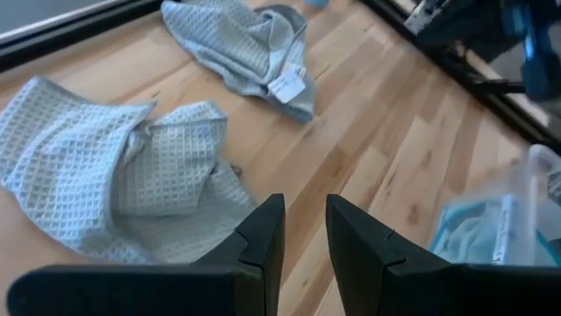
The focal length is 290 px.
Prompt: Now determine: the spot at [416, 62] or the spot at [249, 258], which is farther from the camera?
Response: The spot at [416, 62]

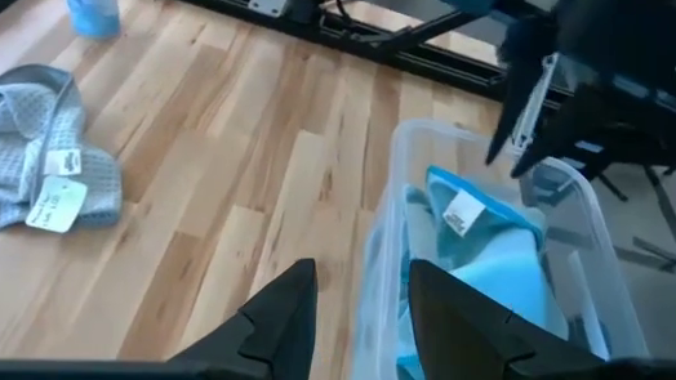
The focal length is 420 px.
Prompt: Now determine: the spot at [210, 362] or the spot at [489, 98], which is farther from the camera?
Response: The spot at [489, 98]

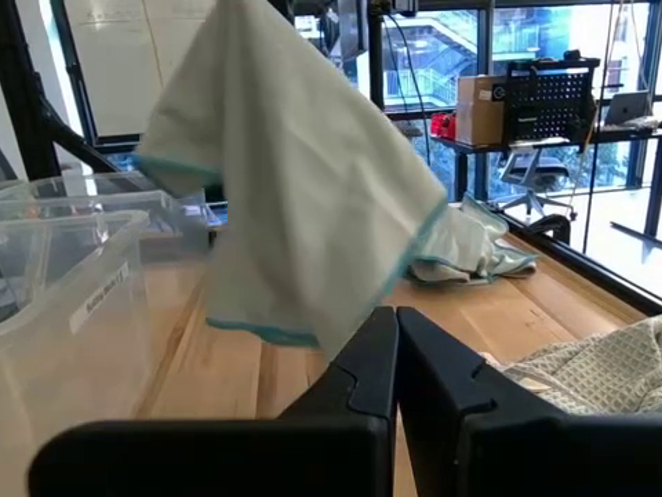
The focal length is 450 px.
Prompt: Now determine: the spot at [75, 365] or the spot at [607, 214], which is farther from the camera?
Response: The spot at [607, 214]

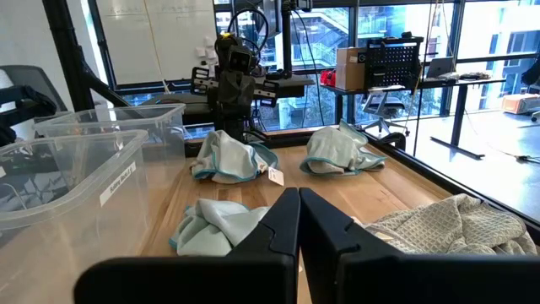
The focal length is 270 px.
Prompt: Now determine: the spot at [521, 119] or the spot at [424, 234], which is farther from the camera?
Response: The spot at [521, 119]

